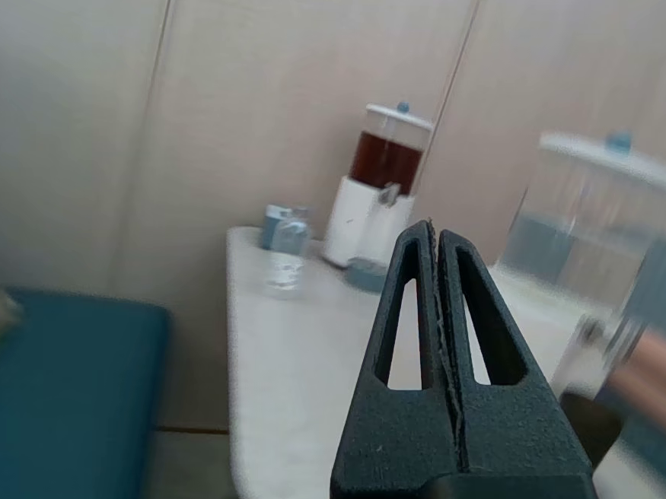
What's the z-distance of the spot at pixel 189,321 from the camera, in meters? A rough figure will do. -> about 1.65 meters
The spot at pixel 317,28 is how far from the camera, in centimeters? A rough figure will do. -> about 144 centimeters
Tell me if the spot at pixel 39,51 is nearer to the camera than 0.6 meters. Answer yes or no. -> no
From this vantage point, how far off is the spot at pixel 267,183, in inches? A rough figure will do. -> about 61 inches
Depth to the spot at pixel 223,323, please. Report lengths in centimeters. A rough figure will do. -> about 168 centimeters
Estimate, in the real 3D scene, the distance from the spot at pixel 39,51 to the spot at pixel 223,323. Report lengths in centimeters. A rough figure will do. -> about 89 centimeters
